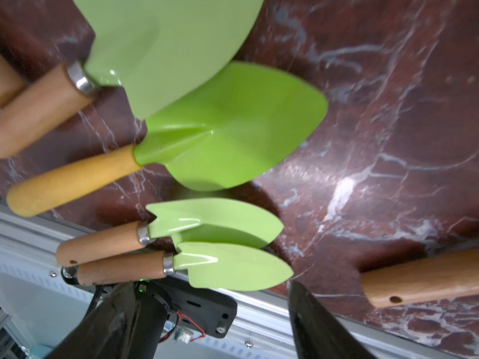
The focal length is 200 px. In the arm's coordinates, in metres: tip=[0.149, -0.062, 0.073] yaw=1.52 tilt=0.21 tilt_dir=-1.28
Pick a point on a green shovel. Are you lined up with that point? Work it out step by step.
Green shovel: at (199, 220)
Going straight down, the gripper lands at: (226, 208)
Gap right in the picture ≈ -0.021 m
Gap up in the picture ≈ -0.017 m
Picture right, in the arm's axes = (cos(yaw), sin(yaw)) = (cos(1.52), sin(1.52)) = (0.051, 0.999)
Picture up, in the arm's axes = (-sin(yaw), cos(yaw)) = (-0.999, 0.051)
Move = gap right × picture right + gap up × picture up = -0.021 × (0.051, 0.999) + (-0.017) × (-0.999, 0.051) = (0.016, -0.022) m
Target = tip + move = (0.149, -0.062) + (0.016, -0.022) = (0.165, -0.084) m
Distance to move = √(0.016² + (-0.022)²) = 0.027 m
Lined up (within 0.02 m)? 0.027 ≥ 0.02, so no
